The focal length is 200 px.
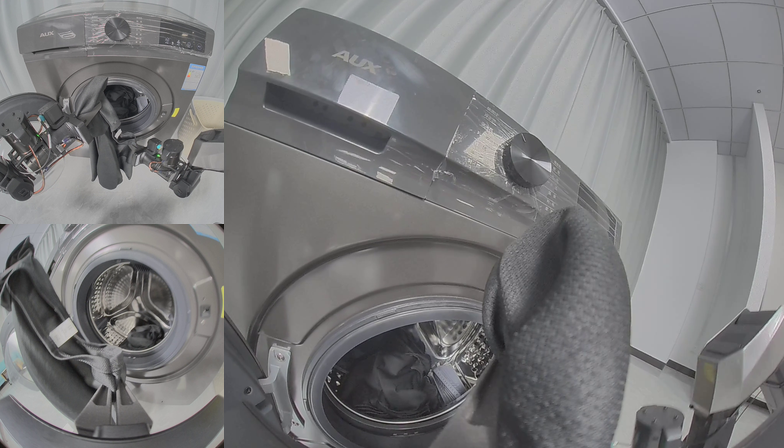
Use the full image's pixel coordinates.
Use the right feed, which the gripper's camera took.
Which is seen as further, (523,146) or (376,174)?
(523,146)

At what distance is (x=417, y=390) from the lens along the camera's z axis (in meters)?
0.337

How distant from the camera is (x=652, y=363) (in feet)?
4.873

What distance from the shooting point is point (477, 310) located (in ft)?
0.717

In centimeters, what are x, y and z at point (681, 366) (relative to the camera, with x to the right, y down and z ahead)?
(193.7, 151.9, 133.8)

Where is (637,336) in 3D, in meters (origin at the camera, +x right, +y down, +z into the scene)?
(1.494, 1.231, 1.710)

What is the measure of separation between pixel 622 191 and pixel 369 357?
5.882 ft

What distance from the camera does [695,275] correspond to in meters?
1.556

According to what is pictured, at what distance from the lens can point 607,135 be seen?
125.2 cm

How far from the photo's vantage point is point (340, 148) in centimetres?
12.8

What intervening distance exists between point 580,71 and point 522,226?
1.357m

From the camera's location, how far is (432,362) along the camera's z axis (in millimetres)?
486

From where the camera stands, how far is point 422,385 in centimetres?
37.8

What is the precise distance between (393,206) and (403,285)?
0.078 m

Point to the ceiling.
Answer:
[730,26]

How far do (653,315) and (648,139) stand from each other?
6.396ft

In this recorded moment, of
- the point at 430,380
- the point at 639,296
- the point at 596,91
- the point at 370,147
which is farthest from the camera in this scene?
the point at 639,296

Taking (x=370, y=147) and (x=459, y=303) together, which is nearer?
(x=370, y=147)
